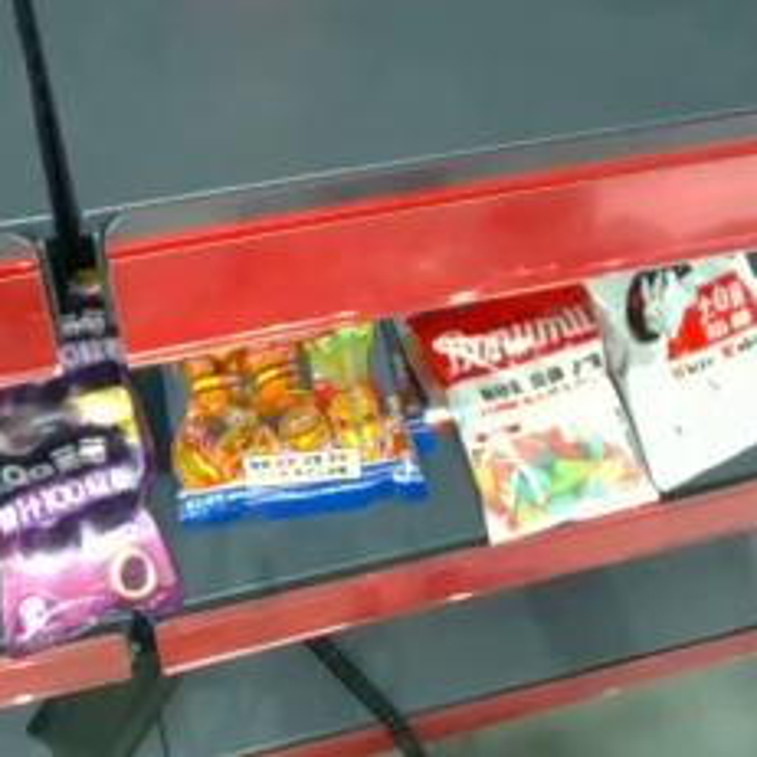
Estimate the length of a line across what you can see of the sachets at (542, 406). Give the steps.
Actual size ≈ 11.0 cm
Opposite edges: (459, 433), (609, 386)
Size in pixels = √((609 - 459)² + (433 - 386)²) = 157 px
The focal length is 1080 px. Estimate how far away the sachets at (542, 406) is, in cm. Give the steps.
Distance from the camera = focal length × actual size / size in pixels = 1080 × 11.0 / 157 = 75.7 cm
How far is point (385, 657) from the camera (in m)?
1.083
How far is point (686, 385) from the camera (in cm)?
74.9
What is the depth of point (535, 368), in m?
0.727
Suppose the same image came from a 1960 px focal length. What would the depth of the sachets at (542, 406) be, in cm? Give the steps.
Distance from the camera = focal length × actual size / size in pixels = 1960 × 11.0 / 157 = 137.3 cm
